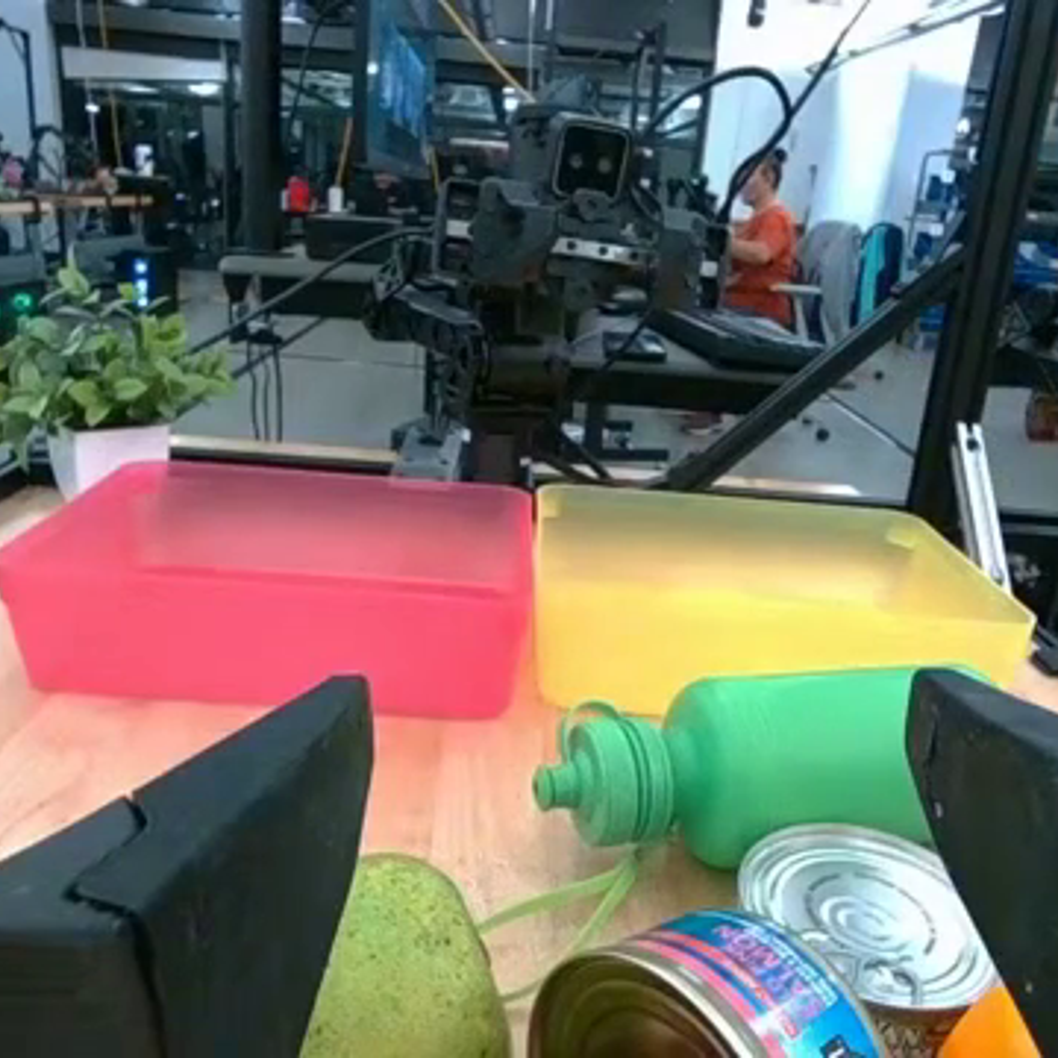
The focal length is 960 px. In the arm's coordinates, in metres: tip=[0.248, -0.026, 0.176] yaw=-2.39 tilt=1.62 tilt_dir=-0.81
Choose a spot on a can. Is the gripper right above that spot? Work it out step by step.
Can: pixel (709, 988)
Going straight down, the gripper lands: below the image
Offset right in the image ≈ 0.034 m
Offset up in the image ≈ 0.071 m
Image right, in the arm's axes = (cos(yaw), sin(yaw)) = (cos(-2.39), sin(-2.39)) = (-0.731, -0.683)
Image up, in the arm's axes = (-sin(yaw), cos(yaw)) = (0.683, -0.731)
Move = offset right × image right + offset up × image up = 0.034 × (-0.731, -0.683) + 0.071 × (0.683, -0.731) = (0.024, -0.075) m
New position = tip + move = (0.248, -0.026) + (0.024, -0.075) = (0.272, -0.101) m
Length of the move = √(0.024² + (-0.075)²) = 0.079 m
Lined up (within 0.02 m)? 0.079 ≥ 0.02, so no
